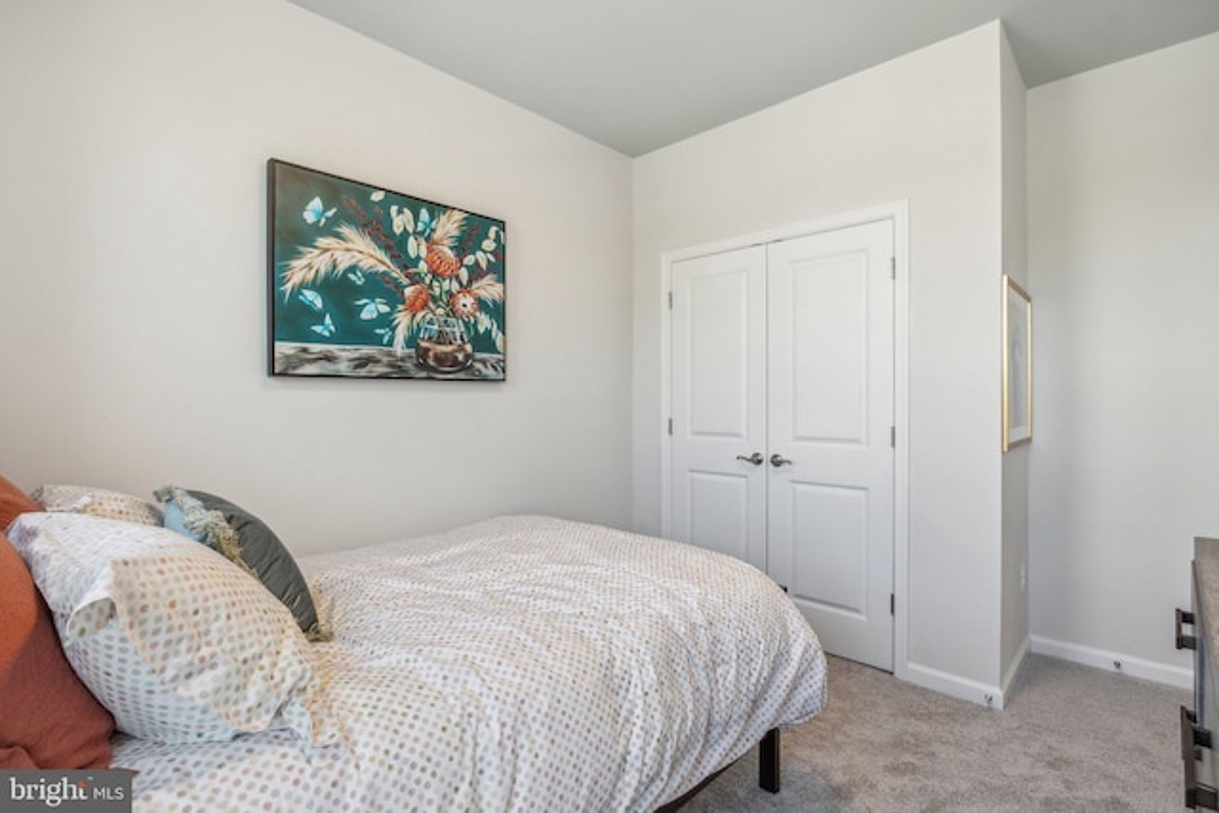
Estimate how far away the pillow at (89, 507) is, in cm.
147.0
